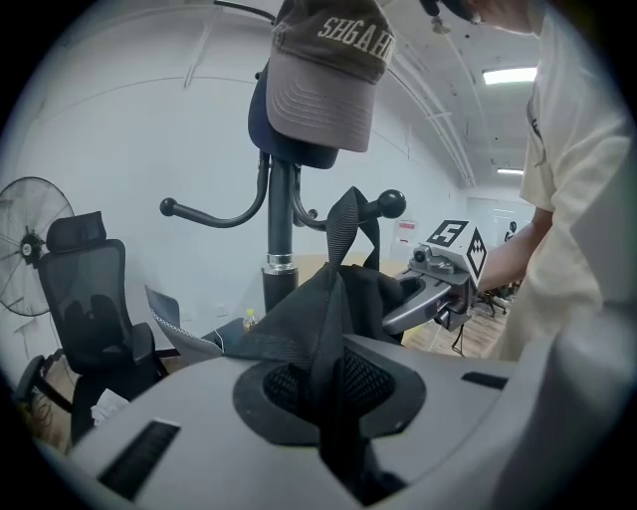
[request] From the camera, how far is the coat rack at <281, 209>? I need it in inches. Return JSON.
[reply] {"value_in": 6.5}
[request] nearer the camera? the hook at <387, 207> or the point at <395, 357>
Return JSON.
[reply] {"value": "point at <395, 357>"}
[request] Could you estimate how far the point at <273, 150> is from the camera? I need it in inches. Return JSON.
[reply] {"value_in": 5.4}
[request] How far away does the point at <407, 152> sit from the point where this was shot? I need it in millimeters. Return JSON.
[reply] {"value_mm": 1742}
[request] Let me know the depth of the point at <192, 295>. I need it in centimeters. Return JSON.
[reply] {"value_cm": 86.8}
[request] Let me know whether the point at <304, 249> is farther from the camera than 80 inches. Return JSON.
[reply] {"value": false}
